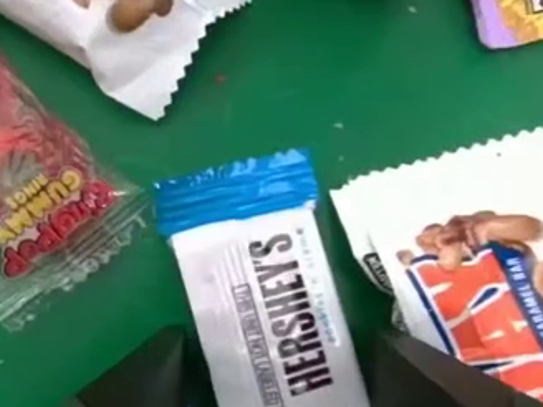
With respect to the white peanut bar at (x=487, y=293), the blue-and-white chocolate bar at (x=290, y=383) is positioned to the left in the frame.
Gripper direction (vertical, image) to get away from the white peanut bar at (x=487, y=293): down.
In image terms, the vertical direction the white peanut bar at (x=487, y=293) must move to reach the blue-and-white chocolate bar at (x=290, y=383) is down.
